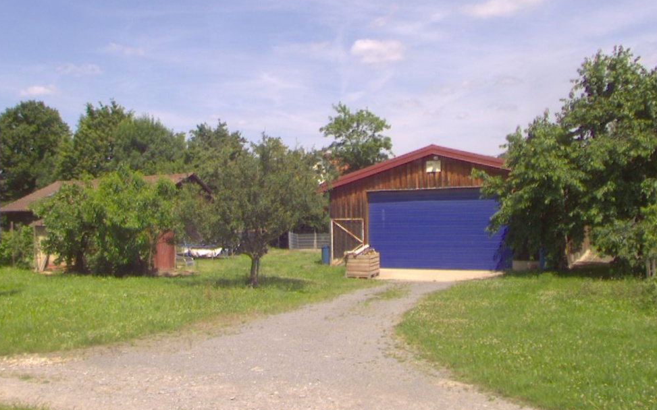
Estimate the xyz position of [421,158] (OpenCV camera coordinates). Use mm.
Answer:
(3777, -1838, 28202)

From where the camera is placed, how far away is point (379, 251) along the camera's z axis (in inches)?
1147

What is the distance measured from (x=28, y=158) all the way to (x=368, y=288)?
4395 cm

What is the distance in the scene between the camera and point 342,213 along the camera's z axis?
97.3ft

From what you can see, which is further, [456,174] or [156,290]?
[456,174]

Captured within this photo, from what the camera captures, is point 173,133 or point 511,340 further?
point 173,133

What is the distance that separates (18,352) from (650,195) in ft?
55.5

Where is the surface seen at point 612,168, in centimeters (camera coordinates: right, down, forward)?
(819, -100, 2038)

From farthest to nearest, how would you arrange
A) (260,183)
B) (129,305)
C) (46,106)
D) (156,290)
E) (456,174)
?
1. (46,106)
2. (456,174)
3. (260,183)
4. (156,290)
5. (129,305)

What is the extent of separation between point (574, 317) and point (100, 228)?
16.4 meters

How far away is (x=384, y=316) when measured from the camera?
14.7m

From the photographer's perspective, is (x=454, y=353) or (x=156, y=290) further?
(x=156, y=290)

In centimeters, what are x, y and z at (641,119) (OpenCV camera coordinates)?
(1041, -274, 2370)

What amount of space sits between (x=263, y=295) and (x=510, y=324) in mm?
7652

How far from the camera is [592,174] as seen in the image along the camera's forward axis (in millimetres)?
21161

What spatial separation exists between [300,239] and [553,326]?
133 ft

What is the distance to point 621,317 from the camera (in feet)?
41.3

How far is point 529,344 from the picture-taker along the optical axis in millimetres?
9699

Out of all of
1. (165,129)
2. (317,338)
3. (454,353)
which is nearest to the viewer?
(454,353)

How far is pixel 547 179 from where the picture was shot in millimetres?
20777

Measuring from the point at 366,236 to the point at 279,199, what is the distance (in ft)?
34.5

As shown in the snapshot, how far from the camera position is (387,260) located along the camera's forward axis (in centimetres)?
2901

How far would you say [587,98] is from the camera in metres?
21.9
